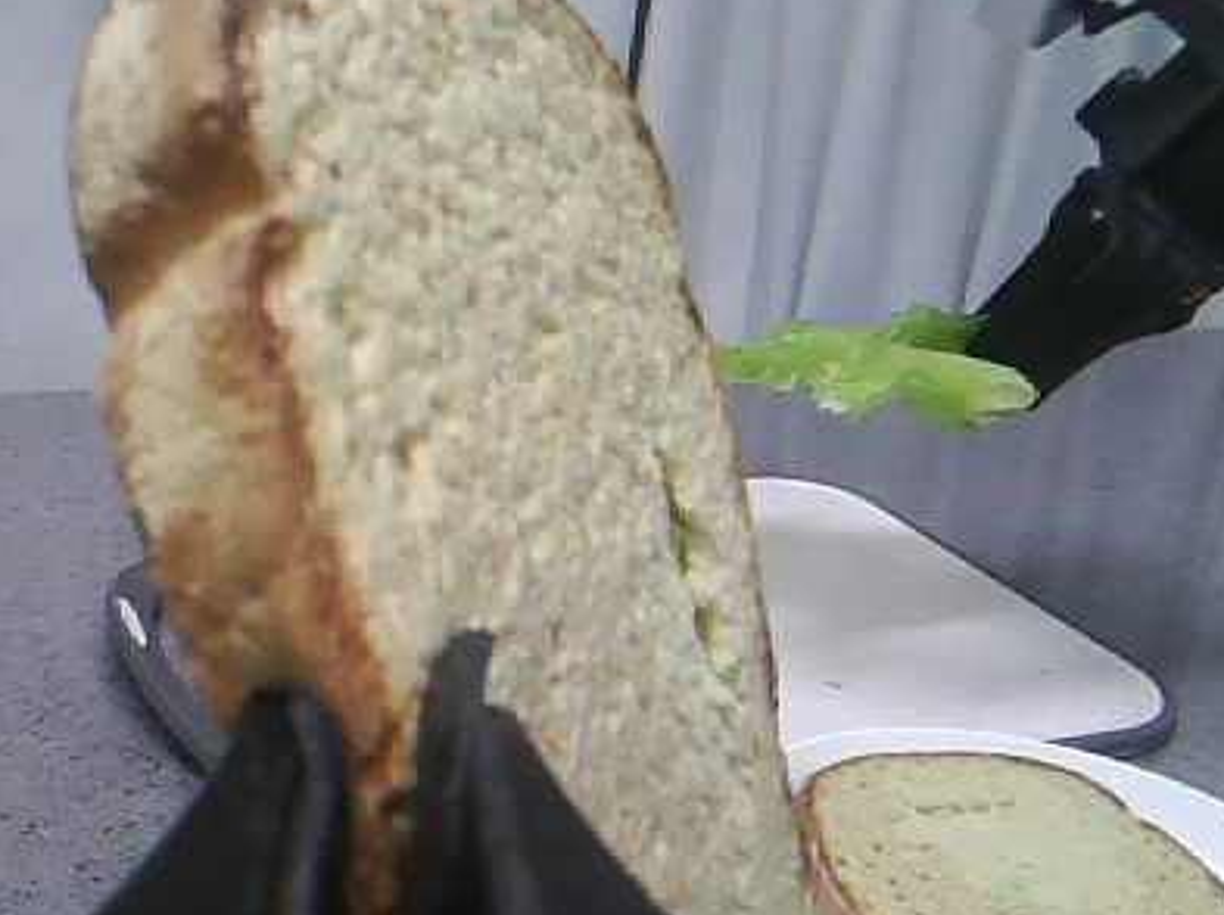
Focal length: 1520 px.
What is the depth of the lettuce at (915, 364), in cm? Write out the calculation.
Actual span ≈ 9.4 cm
Opposite edges: (747, 342), (1022, 378)
Span in the image = sqrt((1022 - 747)^2 + (378 - 342)^2) = 277 px
Depth = focal length * actual span / span in the image = 1520 * 9.4 / 277 = 51.6 cm
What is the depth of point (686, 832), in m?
0.153
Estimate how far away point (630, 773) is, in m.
0.145
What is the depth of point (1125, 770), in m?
0.471
